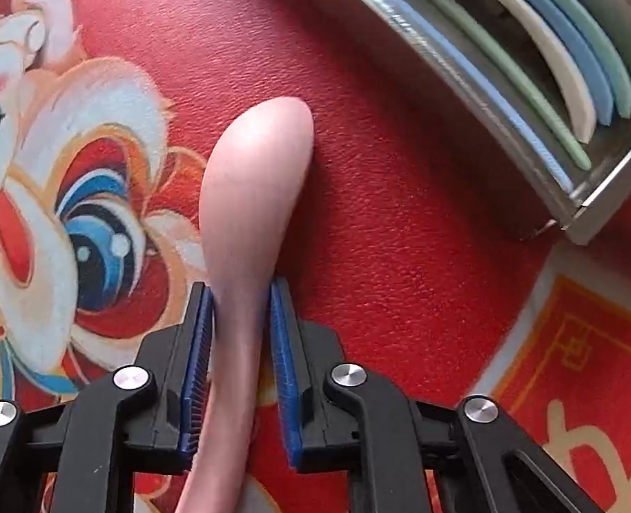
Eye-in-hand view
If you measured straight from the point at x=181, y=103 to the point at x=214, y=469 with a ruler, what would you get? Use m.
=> 0.128 m
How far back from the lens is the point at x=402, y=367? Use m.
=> 0.124 m
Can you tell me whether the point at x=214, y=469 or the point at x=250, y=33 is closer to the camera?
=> the point at x=214, y=469
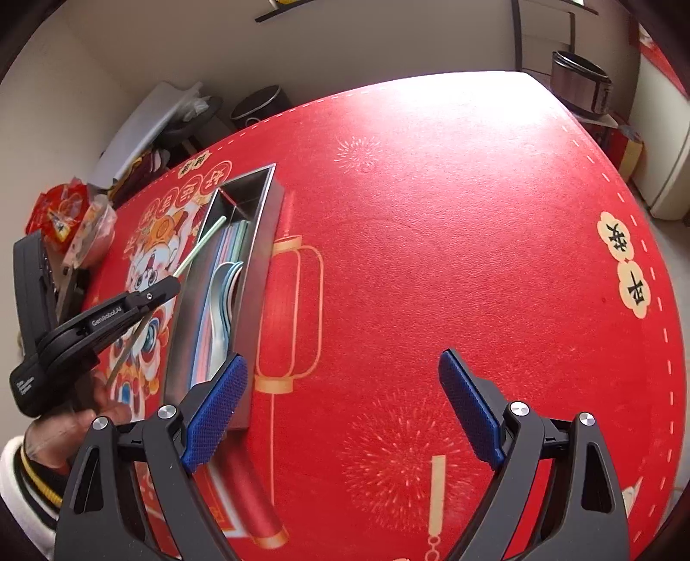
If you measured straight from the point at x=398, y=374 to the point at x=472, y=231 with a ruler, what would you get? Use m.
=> 0.137 m
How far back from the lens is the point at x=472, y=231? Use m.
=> 0.211 m
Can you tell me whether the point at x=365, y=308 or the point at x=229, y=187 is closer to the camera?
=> the point at x=365, y=308
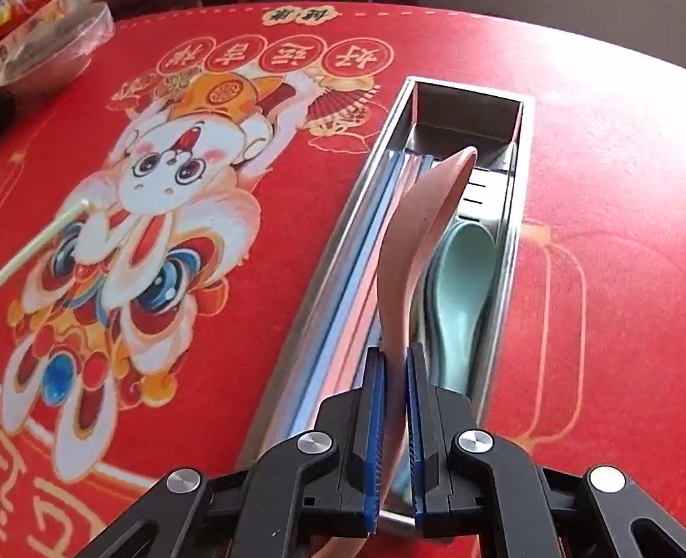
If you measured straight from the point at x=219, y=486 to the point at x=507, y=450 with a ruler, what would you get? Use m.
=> 0.058 m
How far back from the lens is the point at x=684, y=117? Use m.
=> 0.298 m
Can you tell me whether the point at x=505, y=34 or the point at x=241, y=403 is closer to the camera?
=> the point at x=241, y=403
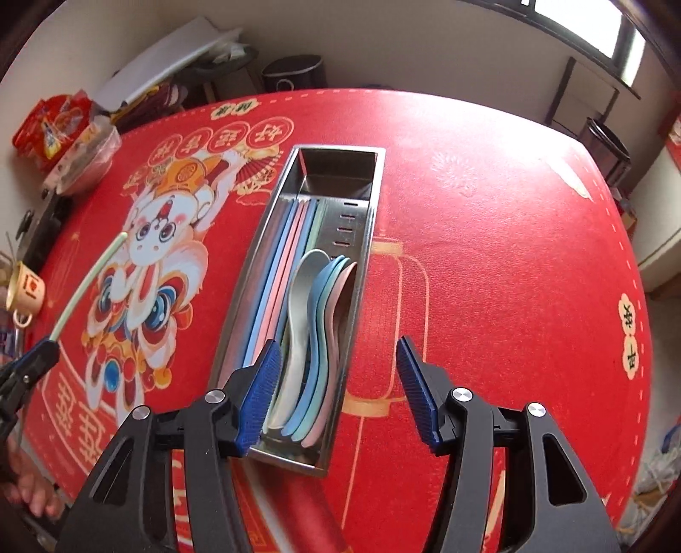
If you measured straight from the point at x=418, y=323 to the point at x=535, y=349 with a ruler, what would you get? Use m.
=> 0.122 m
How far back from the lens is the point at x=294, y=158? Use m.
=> 0.243 m
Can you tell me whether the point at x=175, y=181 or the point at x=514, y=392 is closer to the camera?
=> the point at x=514, y=392
